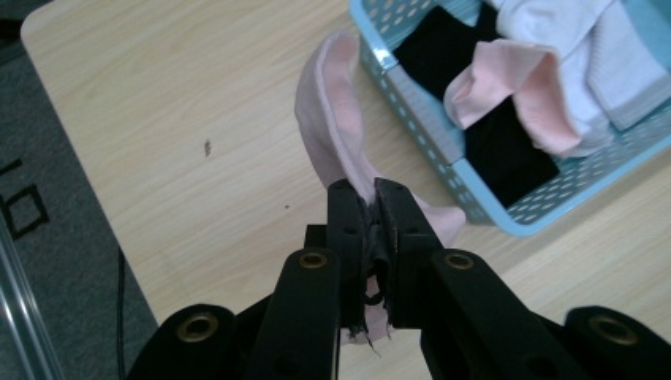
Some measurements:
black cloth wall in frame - no
